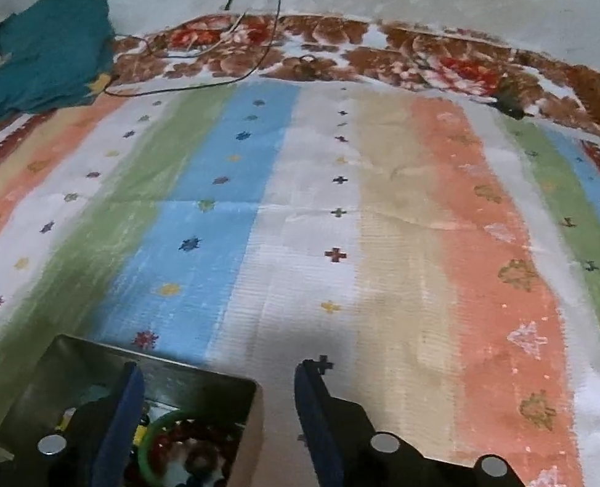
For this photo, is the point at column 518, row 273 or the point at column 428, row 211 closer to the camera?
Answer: The point at column 518, row 273
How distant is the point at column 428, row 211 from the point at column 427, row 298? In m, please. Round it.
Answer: 0.12 metres
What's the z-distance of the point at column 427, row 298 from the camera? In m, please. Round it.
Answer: 0.32 metres
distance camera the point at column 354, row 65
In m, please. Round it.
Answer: 0.75 metres
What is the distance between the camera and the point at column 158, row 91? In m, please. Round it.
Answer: 0.69 metres
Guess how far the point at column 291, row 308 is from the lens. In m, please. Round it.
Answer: 0.31 metres
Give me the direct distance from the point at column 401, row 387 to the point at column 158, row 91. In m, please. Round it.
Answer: 0.69 metres
